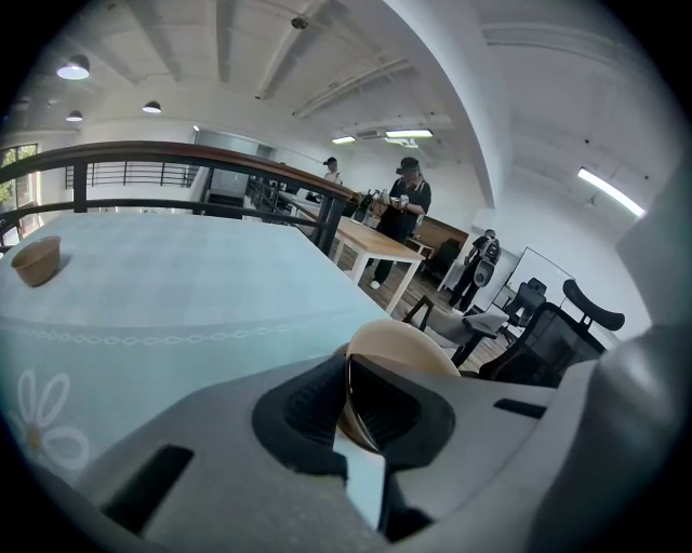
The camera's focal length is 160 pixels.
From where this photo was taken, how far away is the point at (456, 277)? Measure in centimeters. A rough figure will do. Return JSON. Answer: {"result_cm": 318}
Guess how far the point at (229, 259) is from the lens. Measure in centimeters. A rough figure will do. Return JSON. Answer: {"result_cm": 30}
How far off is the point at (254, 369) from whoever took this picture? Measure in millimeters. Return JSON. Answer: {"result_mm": 147}
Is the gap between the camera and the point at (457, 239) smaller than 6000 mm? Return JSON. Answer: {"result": true}
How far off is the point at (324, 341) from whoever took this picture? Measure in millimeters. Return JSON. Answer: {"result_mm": 218}
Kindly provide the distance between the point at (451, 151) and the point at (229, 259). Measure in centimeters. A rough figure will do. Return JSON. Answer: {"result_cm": 470}
